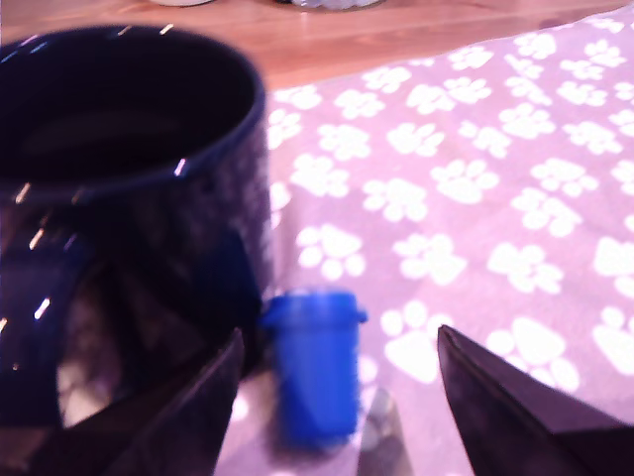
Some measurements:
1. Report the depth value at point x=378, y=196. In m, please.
0.232 m
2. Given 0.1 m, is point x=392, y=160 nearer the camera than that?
no
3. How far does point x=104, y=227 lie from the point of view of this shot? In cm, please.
9.4 cm
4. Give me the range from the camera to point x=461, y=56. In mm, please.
339 mm
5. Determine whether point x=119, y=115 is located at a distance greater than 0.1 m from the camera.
yes
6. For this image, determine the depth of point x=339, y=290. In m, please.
0.191 m
